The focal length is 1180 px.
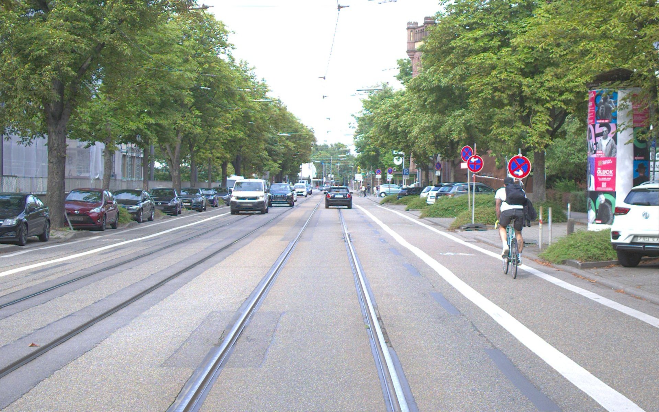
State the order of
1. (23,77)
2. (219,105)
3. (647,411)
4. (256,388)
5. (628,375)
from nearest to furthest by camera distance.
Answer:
(647,411) < (256,388) < (628,375) < (23,77) < (219,105)

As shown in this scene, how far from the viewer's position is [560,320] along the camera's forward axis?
13558mm

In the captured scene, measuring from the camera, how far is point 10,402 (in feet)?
26.4

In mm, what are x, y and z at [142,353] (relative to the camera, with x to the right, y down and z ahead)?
(-1639, 1337, 10436)

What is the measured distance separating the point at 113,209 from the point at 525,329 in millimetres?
30508

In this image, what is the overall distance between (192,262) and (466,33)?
2407cm

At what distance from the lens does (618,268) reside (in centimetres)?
2208

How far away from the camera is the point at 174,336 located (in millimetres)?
11535

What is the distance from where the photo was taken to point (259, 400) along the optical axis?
8.28 m

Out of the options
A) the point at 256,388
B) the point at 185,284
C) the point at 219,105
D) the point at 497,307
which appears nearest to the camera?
the point at 256,388

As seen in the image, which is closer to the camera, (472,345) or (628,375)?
(628,375)

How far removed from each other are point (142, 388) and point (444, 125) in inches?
2433

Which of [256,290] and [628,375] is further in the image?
[256,290]

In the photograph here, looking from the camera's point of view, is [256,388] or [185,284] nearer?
[256,388]

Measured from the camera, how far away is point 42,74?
33088 millimetres

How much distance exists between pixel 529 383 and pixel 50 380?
3.69 m

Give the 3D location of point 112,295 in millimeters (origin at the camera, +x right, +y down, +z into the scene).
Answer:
(-2908, 1260, 15879)

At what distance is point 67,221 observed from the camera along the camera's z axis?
37.6m

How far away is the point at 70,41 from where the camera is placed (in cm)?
3233

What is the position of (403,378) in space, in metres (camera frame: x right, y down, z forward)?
(0.58, 1.34, 8.99)

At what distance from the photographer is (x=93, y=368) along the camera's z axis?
959cm

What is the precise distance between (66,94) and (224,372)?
25.2 meters

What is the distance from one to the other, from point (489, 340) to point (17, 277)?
982cm
